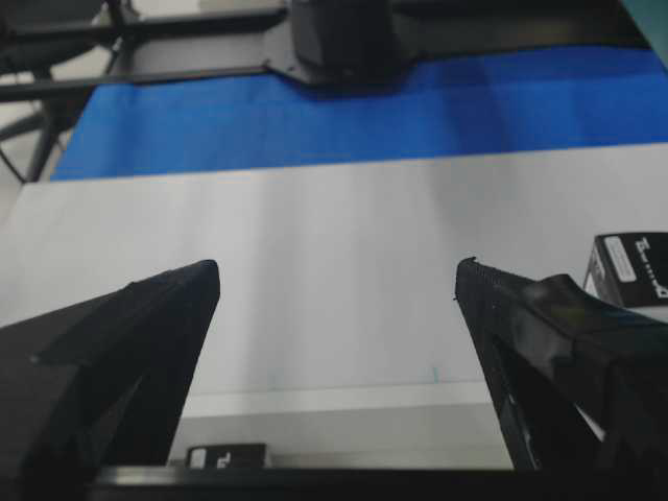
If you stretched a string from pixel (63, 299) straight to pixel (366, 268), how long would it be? 20.7 cm
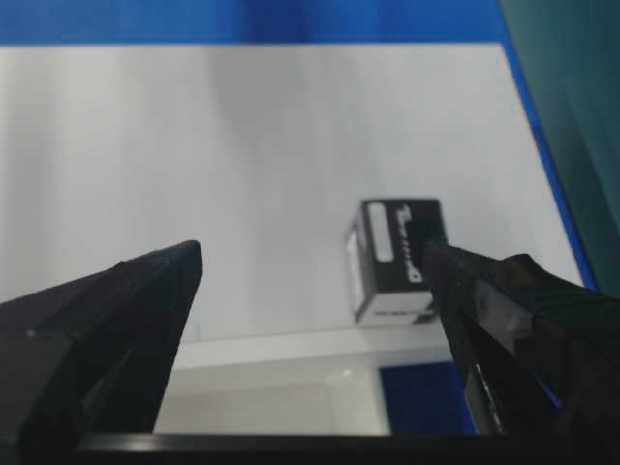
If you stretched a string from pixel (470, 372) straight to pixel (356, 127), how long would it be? 32.7 cm
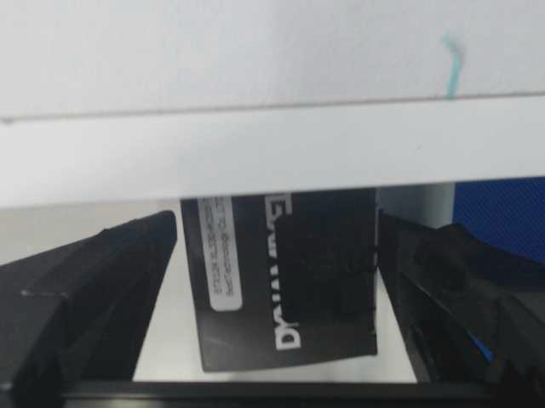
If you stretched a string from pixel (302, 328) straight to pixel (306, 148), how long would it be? 6.1 cm
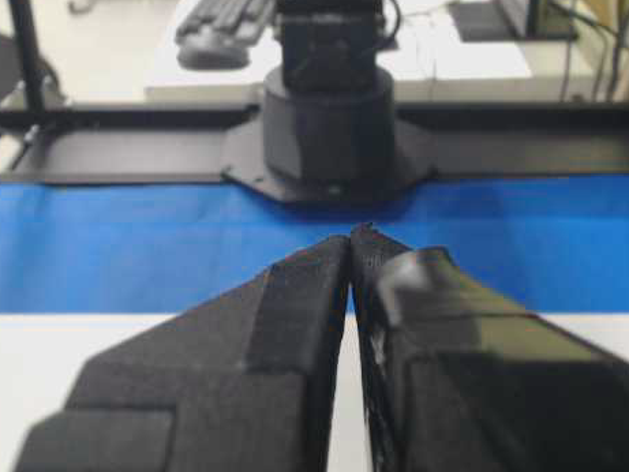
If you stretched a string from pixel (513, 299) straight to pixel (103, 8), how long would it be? 347.6 cm
